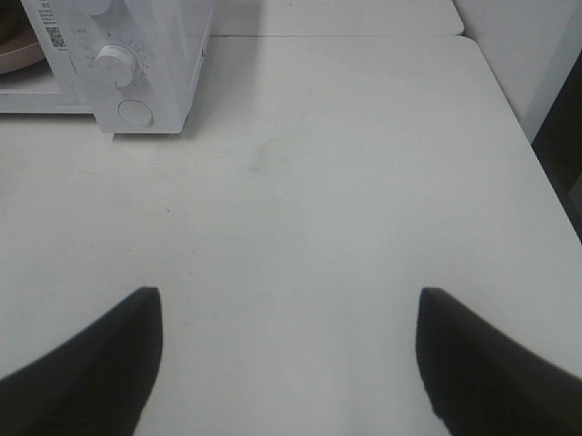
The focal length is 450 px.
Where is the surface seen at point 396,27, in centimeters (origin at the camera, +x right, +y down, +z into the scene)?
(16.4, -27.0, 71.3)

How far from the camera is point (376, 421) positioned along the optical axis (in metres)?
0.325

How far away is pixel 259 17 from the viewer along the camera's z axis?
0.736 m

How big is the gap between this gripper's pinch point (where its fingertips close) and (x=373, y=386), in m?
0.254

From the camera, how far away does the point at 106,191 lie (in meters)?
0.481

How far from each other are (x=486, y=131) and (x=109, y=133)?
1.448 feet

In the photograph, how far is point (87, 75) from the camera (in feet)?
1.513

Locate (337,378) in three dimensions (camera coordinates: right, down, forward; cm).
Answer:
(3.5, 13.5, 34.6)

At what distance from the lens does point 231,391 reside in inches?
13.40

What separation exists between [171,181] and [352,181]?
195mm

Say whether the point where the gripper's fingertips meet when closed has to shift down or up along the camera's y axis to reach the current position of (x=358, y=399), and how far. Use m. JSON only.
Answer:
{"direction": "down", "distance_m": 0.115}

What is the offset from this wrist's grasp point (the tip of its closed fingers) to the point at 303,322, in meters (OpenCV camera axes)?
(0.010, 0.070, 0.256)

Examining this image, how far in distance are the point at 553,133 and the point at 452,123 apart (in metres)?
0.136

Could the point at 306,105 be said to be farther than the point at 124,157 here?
Yes

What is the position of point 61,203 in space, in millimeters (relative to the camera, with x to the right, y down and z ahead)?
(-235, 3, 468)

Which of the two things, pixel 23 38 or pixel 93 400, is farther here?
pixel 23 38

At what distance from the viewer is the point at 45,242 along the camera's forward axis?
17.14 inches

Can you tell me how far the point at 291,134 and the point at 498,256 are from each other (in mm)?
261

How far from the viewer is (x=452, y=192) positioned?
0.478 meters

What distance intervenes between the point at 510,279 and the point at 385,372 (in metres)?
0.148

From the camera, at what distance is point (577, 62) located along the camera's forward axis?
50.7 cm

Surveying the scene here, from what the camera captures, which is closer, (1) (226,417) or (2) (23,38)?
(1) (226,417)

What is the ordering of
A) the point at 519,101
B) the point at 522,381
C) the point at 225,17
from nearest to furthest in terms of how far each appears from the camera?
the point at 522,381 < the point at 519,101 < the point at 225,17

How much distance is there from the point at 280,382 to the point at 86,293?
187 millimetres

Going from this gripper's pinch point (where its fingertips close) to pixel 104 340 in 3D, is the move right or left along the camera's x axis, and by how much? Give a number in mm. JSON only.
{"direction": "left", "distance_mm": 36}

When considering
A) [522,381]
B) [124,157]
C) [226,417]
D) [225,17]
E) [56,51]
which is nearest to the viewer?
[522,381]

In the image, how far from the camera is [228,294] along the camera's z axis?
0.396 metres
